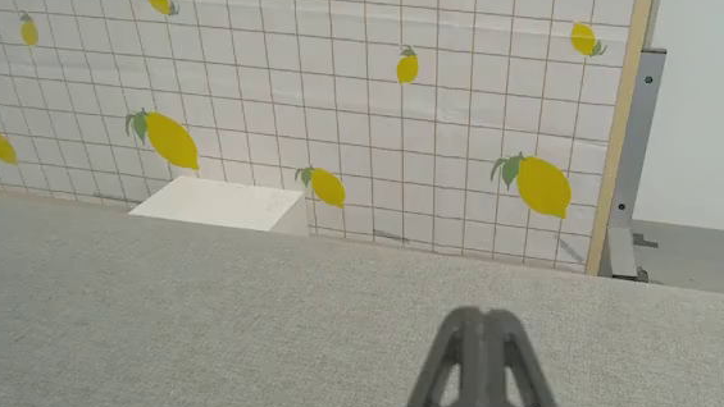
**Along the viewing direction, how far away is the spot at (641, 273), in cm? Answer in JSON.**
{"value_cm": 98.7}

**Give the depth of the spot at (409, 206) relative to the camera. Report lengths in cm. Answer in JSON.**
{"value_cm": 96.6}

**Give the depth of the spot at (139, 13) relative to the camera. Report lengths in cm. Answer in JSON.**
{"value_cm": 96.4}

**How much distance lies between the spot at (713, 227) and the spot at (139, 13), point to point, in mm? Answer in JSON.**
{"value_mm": 954}

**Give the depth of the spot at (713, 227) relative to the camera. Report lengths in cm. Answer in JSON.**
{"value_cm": 101.0}

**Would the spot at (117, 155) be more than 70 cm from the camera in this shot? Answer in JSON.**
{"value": true}

